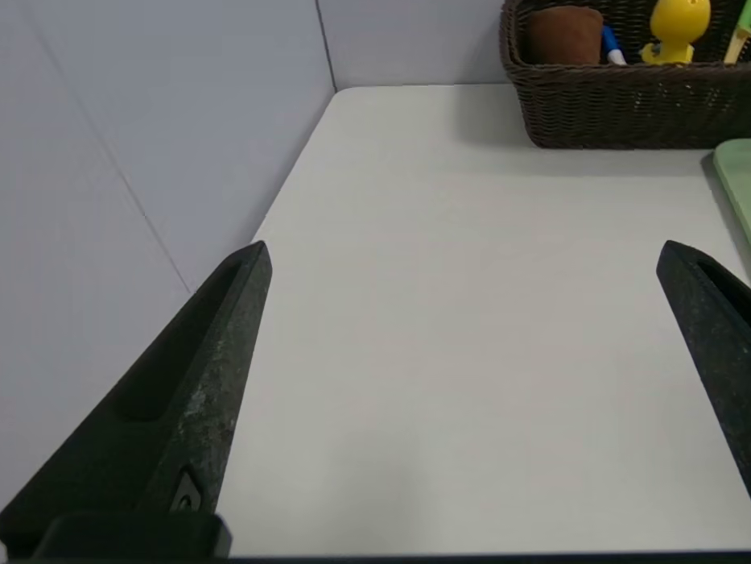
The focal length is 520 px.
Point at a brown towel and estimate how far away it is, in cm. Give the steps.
Pixel: (566, 26)
Edges: (528, 35), (601, 35)
Span in pixels = 601 - 528 = 73 px
True span ~ 7.5 cm
Distance from the camera = focal length * true span / span in pixels = 520 * 7.5 / 73 = 53.4 cm
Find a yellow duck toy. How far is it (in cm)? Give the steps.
Pixel: (680, 18)
Edges: (651, 17), (703, 32)
Span in pixels = sqrt((703 - 651)**2 + (32 - 17)**2) = 54 px
True span ~ 5.0 cm
Distance from the camera = focal length * true span / span in pixels = 520 * 5.0 / 54 = 48.1 cm
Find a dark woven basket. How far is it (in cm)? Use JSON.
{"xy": [641, 105], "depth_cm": 47.5}
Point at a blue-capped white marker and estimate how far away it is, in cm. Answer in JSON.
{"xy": [608, 33], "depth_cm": 55.4}
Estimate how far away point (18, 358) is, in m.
0.265
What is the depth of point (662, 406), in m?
0.325
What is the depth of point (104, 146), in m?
0.315
